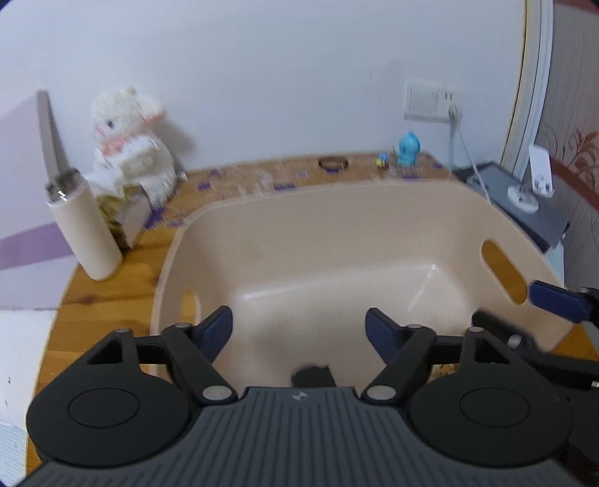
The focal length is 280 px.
Query: What distance separates pixel [92, 167] from the camera? Round it. Reply in plain English.
Result: It's roughly 49 cm from the lens.
Query: For my depth test, please say which of pixel [385, 173] and pixel [361, 342] is the farther object. Reply in plain English.
Result: It's pixel [385, 173].
Query: Distance between pixel [385, 173] and pixel [92, 167] please
Round it. Reply in plain English.
Result: Just about 64 cm.
Query: I'd like the distance from the camera to pixel [220, 299]. Round it. Reply in plain English.
Result: Approximately 28 cm.
Query: Given pixel [388, 75] and pixel [129, 160], return the one closer to the camera. Reply in plain English.
Result: It's pixel [129, 160].
Query: So how far away from us is pixel [321, 286] in this picture? Round it. Reply in plain English.
Result: 31 cm, roughly.
